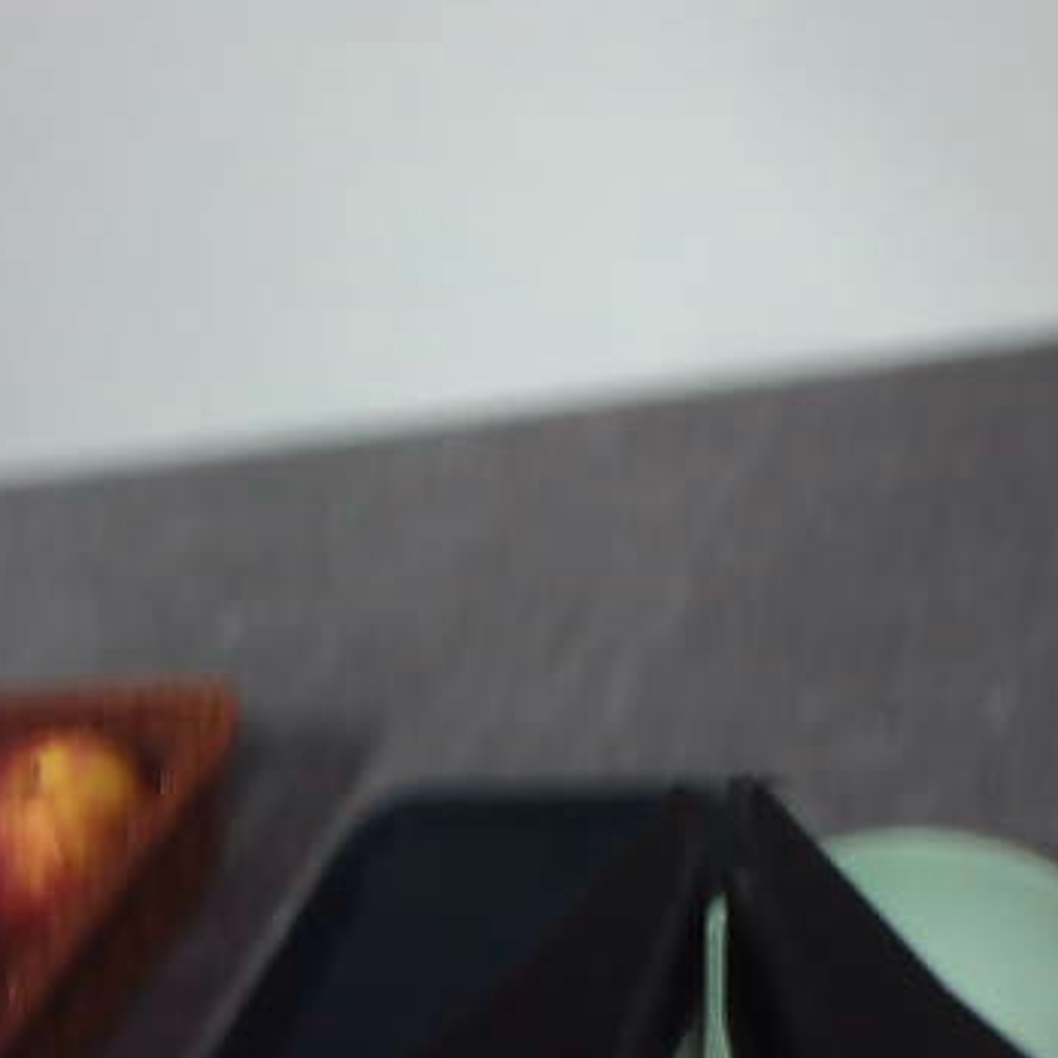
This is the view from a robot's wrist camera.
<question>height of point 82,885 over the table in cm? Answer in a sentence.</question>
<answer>It's 6.2 cm up.</answer>
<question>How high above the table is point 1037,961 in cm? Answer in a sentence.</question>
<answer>It's 2.6 cm up.</answer>
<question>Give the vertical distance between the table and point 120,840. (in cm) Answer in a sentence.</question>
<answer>It's 6.0 cm up.</answer>
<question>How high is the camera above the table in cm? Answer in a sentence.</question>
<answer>The camera is at 34.0 cm.</answer>
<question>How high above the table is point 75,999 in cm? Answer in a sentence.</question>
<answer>It's 2.7 cm up.</answer>
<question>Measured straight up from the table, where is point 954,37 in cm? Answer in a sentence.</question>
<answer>Its height is 16.0 cm.</answer>
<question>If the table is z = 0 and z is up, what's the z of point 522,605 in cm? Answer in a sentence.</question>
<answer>It's 0.0 cm up.</answer>
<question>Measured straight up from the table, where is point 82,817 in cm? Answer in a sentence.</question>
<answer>It's 6.6 cm up.</answer>
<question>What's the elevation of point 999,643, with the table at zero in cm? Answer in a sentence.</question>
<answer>Its height is 0.0 cm.</answer>
